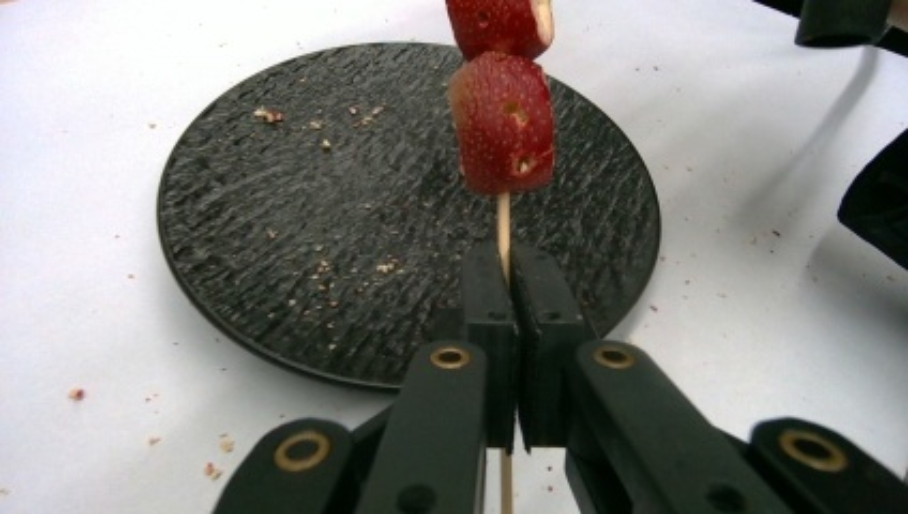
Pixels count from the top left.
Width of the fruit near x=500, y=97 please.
Approx. 1.9 cm
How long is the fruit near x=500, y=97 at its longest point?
Approx. 2.9 cm
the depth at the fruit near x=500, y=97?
Approx. 8.9 cm
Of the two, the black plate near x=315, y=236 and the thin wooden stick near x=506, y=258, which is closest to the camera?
The thin wooden stick
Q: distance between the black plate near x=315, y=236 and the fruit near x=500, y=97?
Approx. 12.0 cm
